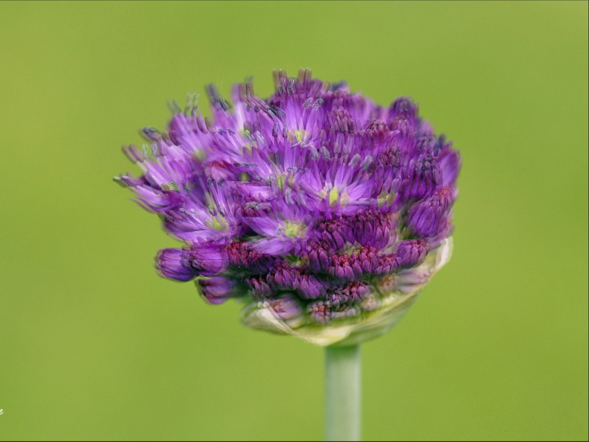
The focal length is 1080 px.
Edge to edge, how wide is the green stem, in cm?
That'd be about 0.7 cm.
What's the depth of the green stem in this frame, in cm?
The depth is 20.7 cm.
